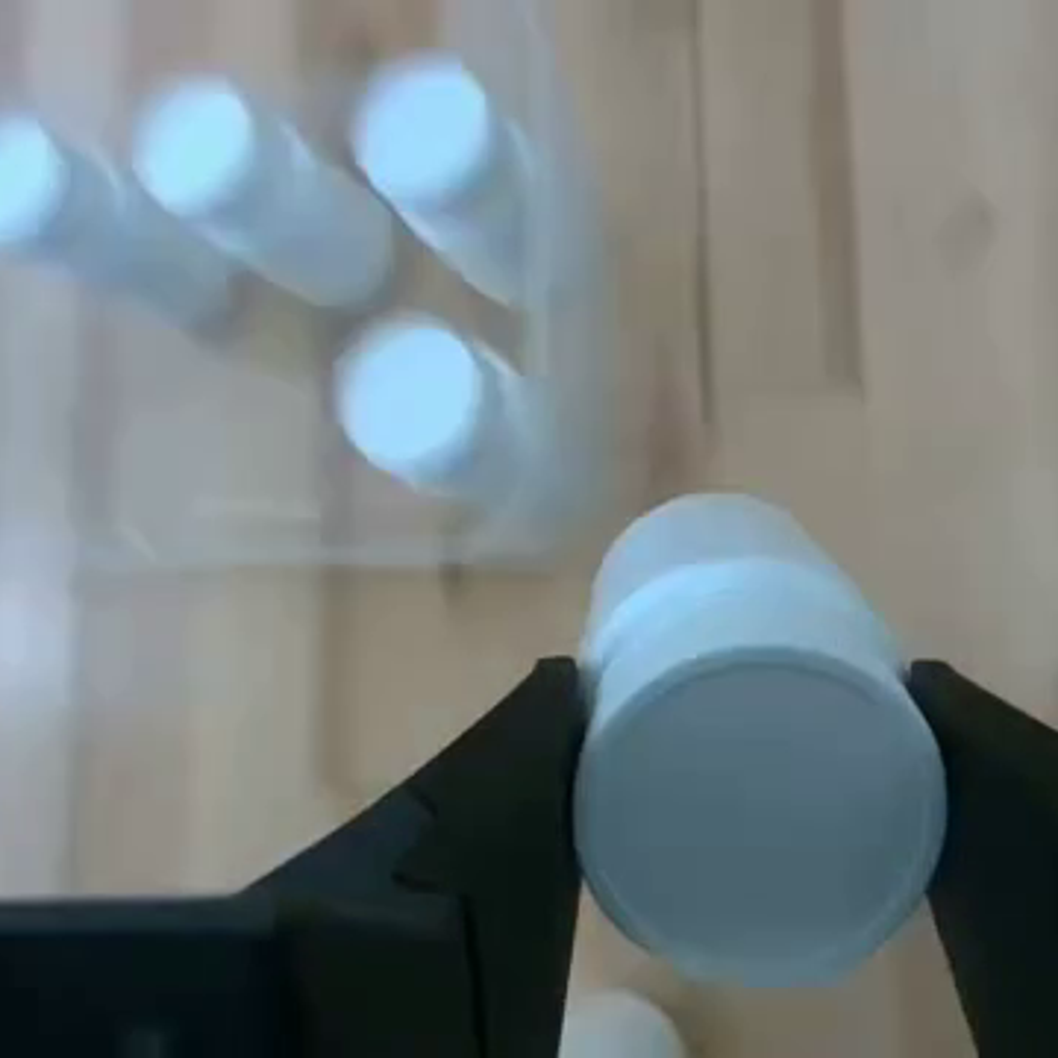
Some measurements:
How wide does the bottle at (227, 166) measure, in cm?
3.7
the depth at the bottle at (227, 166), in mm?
241
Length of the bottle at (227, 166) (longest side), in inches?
3.2
